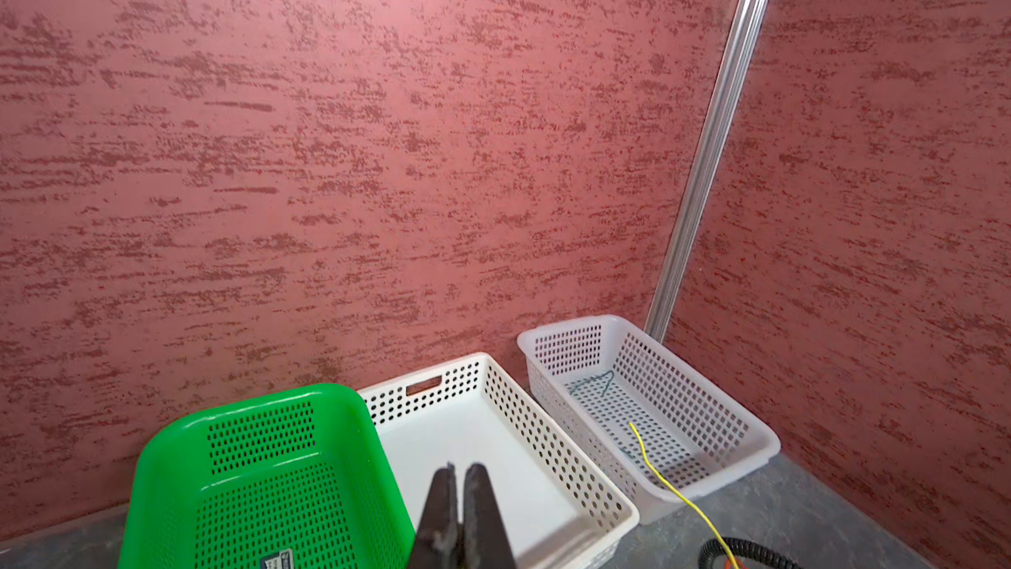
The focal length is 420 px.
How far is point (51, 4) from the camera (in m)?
0.361
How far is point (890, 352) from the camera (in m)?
0.655
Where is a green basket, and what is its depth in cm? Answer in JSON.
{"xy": [264, 477], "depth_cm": 58.7}
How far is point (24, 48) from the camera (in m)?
0.363
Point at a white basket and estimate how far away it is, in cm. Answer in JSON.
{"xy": [457, 414], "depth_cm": 72.8}
